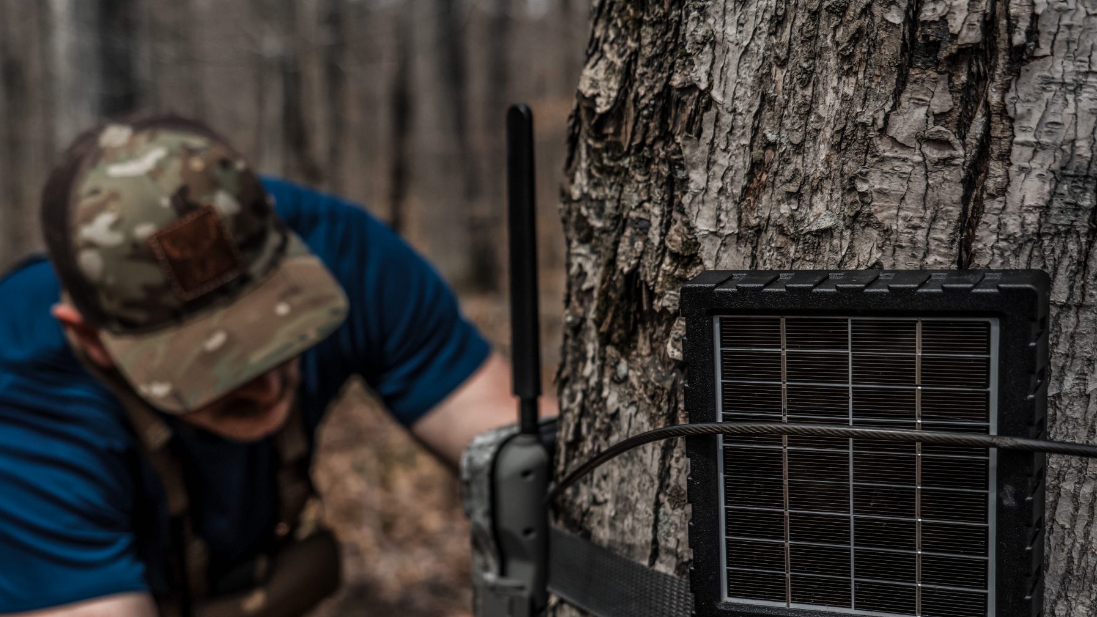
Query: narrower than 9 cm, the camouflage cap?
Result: No
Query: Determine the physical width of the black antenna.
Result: 1.1 cm
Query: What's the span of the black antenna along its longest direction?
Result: 16.7 cm
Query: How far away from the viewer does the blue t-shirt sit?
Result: 109.5 cm
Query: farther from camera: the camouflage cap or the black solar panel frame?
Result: The camouflage cap
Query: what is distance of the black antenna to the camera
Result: 74.3 cm
